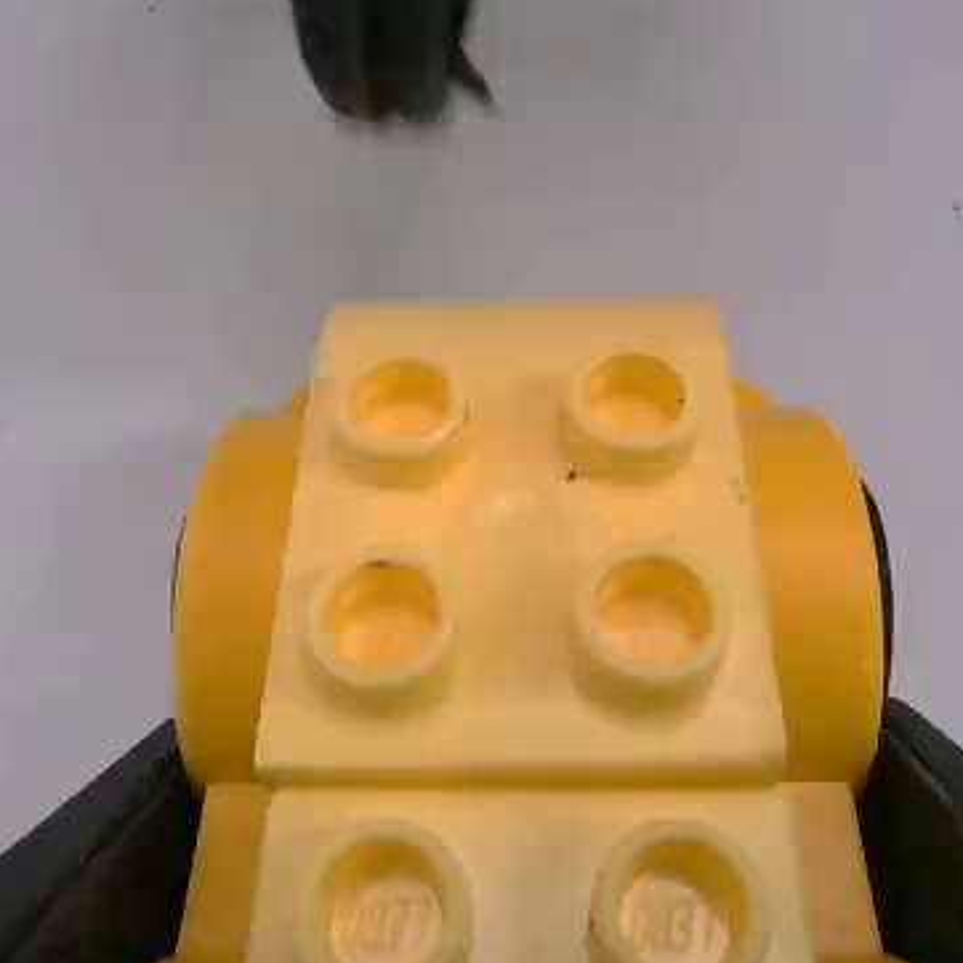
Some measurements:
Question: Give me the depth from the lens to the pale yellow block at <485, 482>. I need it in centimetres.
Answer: Roughly 7.8 cm

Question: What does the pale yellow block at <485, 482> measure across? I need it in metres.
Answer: Roughly 0.034 m

